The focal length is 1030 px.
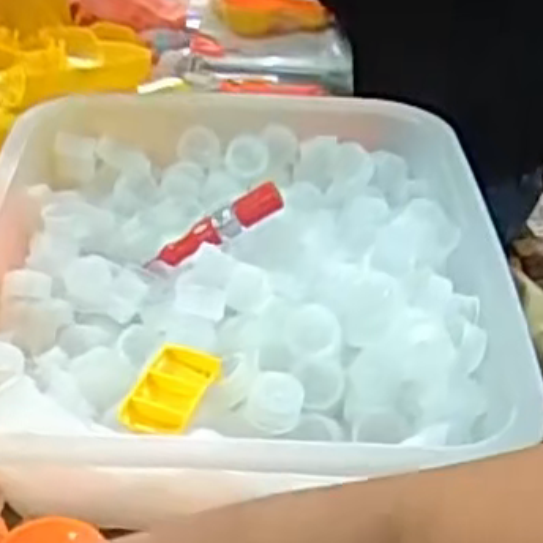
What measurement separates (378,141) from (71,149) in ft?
0.685

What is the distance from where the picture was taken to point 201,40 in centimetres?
103.6

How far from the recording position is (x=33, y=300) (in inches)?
22.00

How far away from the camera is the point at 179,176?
707 millimetres

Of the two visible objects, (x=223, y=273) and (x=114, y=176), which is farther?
(x=114, y=176)

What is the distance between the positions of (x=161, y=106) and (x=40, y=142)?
3.71 inches

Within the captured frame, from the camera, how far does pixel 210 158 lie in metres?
0.724

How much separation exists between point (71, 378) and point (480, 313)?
217mm

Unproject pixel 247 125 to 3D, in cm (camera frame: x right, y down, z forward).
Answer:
(-1.7, -10.0, 72.3)

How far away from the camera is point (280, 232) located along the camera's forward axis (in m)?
0.608

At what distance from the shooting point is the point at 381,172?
700 mm

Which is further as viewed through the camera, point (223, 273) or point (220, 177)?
point (220, 177)

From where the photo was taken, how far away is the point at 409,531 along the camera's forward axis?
32.3cm

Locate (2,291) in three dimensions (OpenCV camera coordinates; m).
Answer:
(-0.148, 0.011, 0.559)

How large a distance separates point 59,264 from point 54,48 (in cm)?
30.1

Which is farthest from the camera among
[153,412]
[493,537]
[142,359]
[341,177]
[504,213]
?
[504,213]

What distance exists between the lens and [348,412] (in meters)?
0.534

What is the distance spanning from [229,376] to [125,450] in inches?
3.93

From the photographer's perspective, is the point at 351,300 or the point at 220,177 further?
the point at 220,177

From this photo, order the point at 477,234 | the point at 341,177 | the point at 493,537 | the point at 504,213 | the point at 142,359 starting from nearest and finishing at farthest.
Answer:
1. the point at 493,537
2. the point at 142,359
3. the point at 477,234
4. the point at 341,177
5. the point at 504,213

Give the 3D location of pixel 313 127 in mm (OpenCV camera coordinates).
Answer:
(29, -100, 731)

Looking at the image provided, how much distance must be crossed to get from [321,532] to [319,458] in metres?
0.115

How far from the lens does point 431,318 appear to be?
0.534m
